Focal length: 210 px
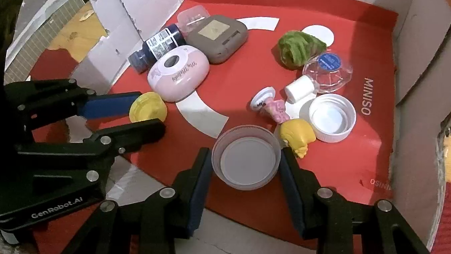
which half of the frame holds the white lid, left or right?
right
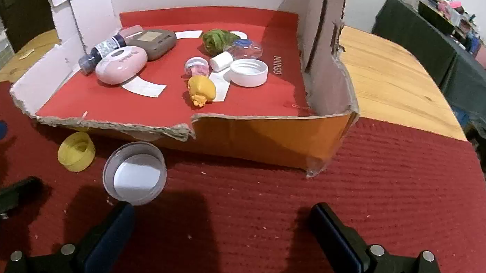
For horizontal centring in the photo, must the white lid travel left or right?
right
